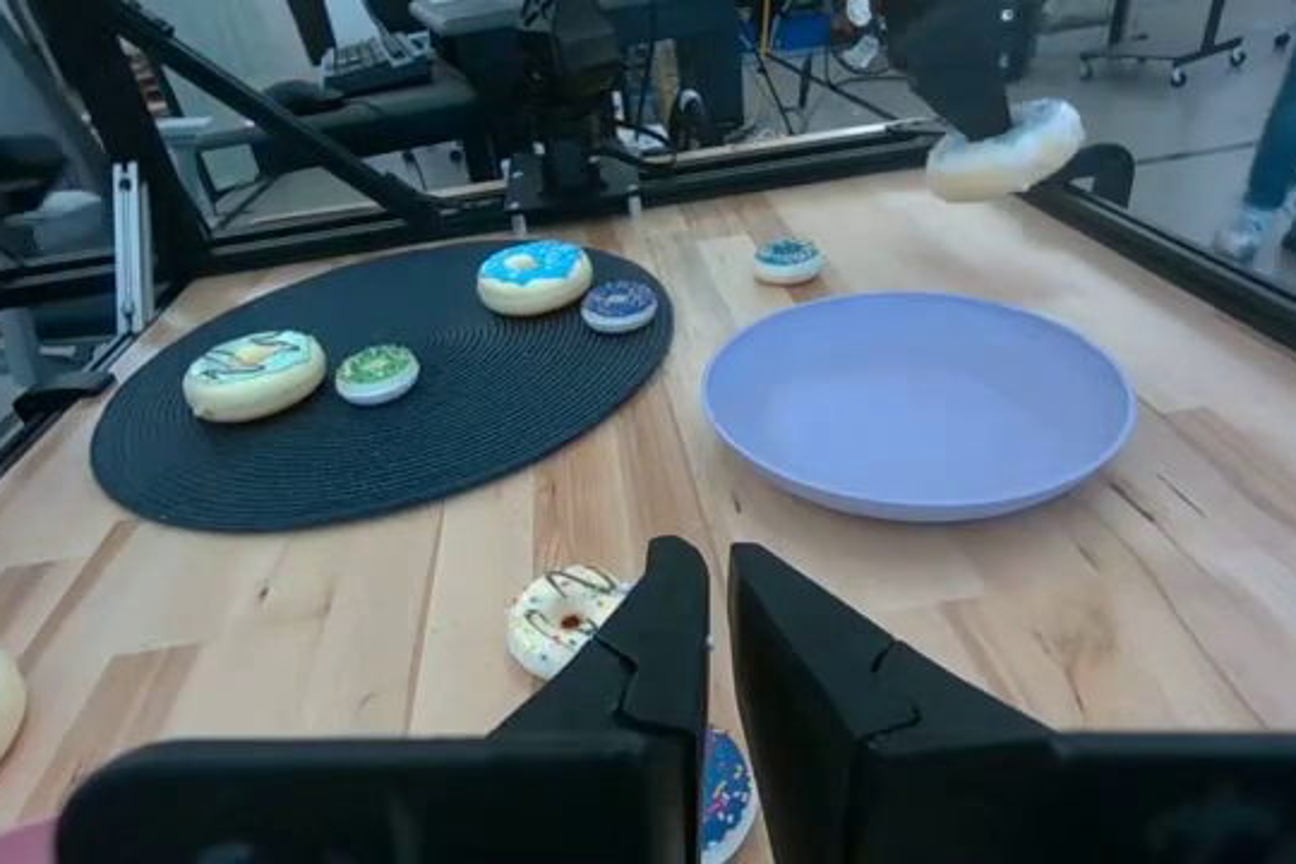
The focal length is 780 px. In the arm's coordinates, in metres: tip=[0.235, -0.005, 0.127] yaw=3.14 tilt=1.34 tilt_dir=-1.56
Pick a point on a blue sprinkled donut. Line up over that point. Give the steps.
Blue sprinkled donut: pixel (726, 771)
Where the gripper would land: below the picture
Gap right in the picture ~ 0.005 m
Gap up in the picture ~ 0.059 m
Picture right, in the arm's axes = (cos(yaw), sin(yaw)) = (cos(3.14), sin(3.14)) = (-1.000, 0.002)
Picture up, in the arm's axes = (-sin(yaw), cos(yaw)) = (-0.002, -1.000)
Move = gap right * picture right + gap up * picture up = 0.005 * (-1.000, 0.002) + 0.059 * (-0.002, -1.000) = (-0.005, -0.059) m
Goal = tip + move = (0.235, -0.005) + (-0.005, -0.059) = (0.230, -0.064) m
Length of the move = sqrt((-0.005)**2 + (-0.059)**2) = 0.059 m
Lined up before the move (within 0.02 m)? 0.059 >= 0.02, so no
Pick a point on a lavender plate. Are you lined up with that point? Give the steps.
Lavender plate: pixel (918, 406)
Where the gripper would land: below the picture
Gap right in the picture ~ 0.120 m
Gap up in the picture ~ 0.256 m
Picture right, in the arm's axes = (cos(yaw), sin(yaw)) = (cos(3.14), sin(3.14)) = (-1.000, 0.002)
Picture up, in the arm's axes = (-sin(yaw), cos(yaw)) = (-0.002, -1.000)
Move = gap right * picture right + gap up * picture up = 0.120 * (-1.000, 0.002) + 0.256 * (-0.002, -1.000) = (-0.121, -0.256) m
Goal = tip + move = (0.235, -0.005) + (-0.121, -0.256) = (0.114, -0.261) m
Length of the move = sqrt((-0.121)**2 + (-0.256)**2) = 0.283 m
Lined up (within 0.02 m)? 0.283 >= 0.02, so no
